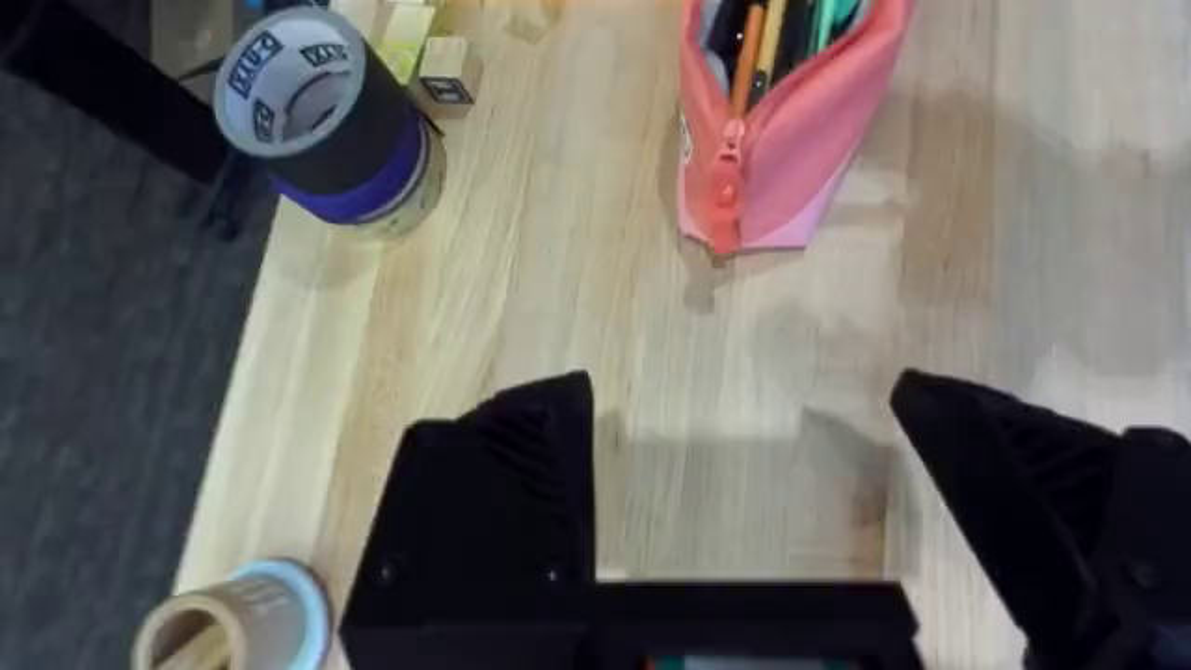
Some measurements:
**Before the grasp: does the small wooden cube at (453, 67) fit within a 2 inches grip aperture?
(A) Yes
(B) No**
(A)

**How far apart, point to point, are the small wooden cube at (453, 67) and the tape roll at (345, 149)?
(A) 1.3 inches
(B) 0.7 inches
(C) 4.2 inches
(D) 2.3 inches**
(C)

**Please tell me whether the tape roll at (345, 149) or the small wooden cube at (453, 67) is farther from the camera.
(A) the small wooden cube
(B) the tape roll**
(A)

